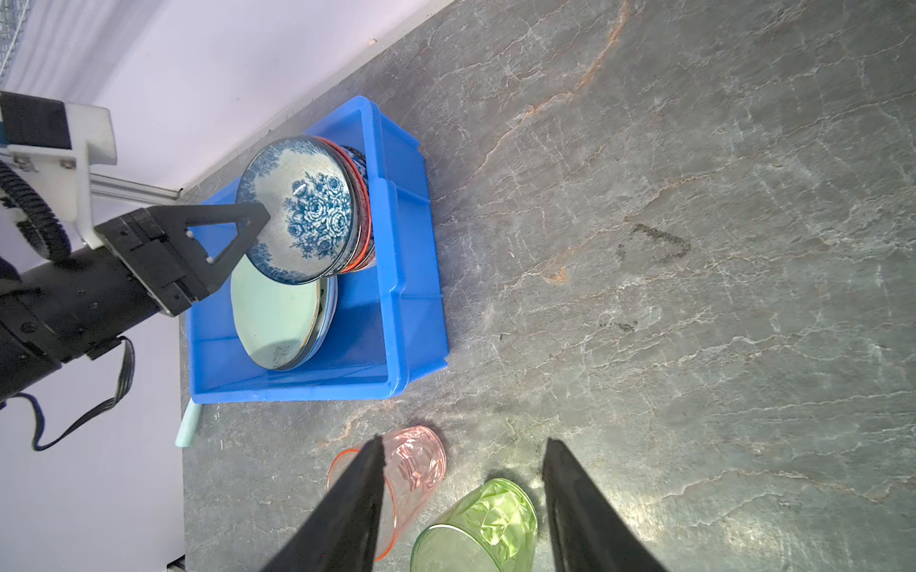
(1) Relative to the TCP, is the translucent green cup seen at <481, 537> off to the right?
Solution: Yes.
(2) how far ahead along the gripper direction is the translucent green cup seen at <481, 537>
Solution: Around 61mm forward.
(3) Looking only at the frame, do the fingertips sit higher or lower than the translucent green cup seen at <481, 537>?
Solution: The fingertips are higher in the frame.
